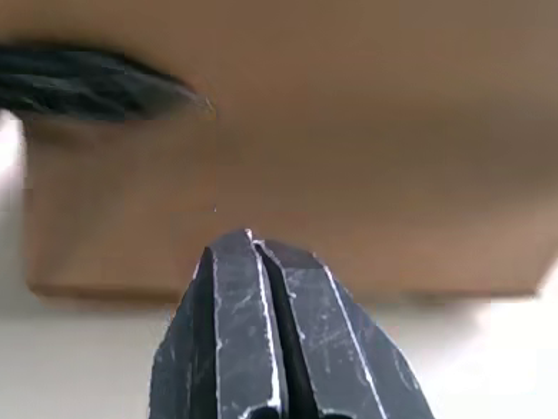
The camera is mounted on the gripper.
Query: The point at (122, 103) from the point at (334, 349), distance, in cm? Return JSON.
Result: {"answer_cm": 11.7}
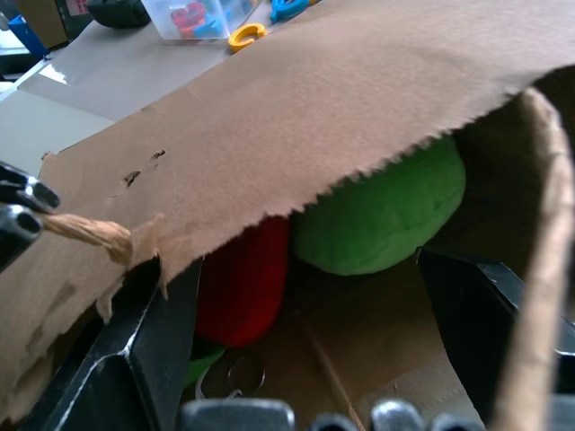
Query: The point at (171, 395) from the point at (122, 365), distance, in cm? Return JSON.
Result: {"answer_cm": 1.6}
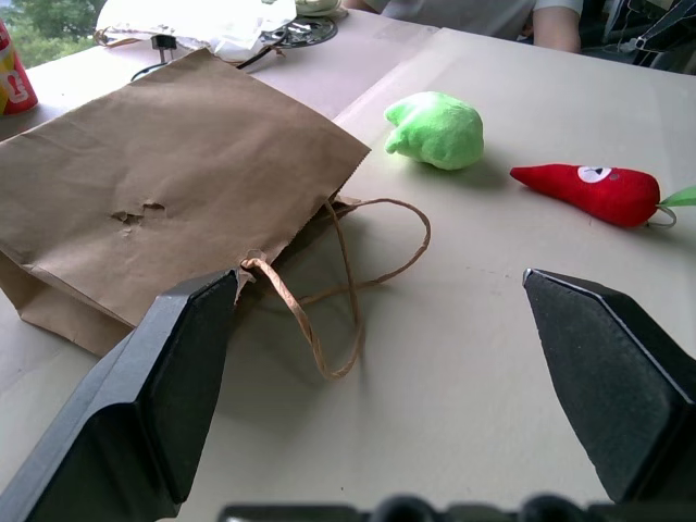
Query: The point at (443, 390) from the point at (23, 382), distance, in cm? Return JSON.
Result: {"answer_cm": 21.8}
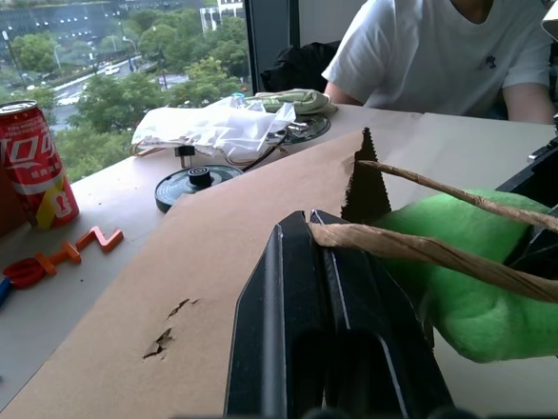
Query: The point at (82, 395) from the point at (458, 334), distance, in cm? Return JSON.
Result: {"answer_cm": 11.8}
